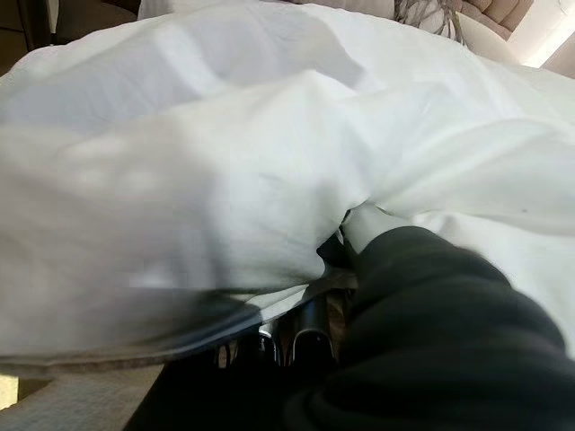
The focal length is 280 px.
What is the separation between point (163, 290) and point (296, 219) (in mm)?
36

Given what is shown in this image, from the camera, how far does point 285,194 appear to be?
67 mm

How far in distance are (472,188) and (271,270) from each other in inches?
2.44

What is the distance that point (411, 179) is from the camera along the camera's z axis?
83 millimetres

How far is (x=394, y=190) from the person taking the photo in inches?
3.25

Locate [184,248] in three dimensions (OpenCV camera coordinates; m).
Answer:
(-0.024, 0.007, 0.065)

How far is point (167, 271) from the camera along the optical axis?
6.5 centimetres

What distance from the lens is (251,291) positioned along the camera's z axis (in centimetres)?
7.3

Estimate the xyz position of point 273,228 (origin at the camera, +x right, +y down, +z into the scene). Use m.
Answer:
(-0.003, 0.003, 0.067)

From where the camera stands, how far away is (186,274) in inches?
2.58

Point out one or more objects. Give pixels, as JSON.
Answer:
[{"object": "gathered duvet", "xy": [225, 180]}]

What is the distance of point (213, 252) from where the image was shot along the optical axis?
0.07 meters

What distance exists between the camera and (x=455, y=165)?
0.08 m
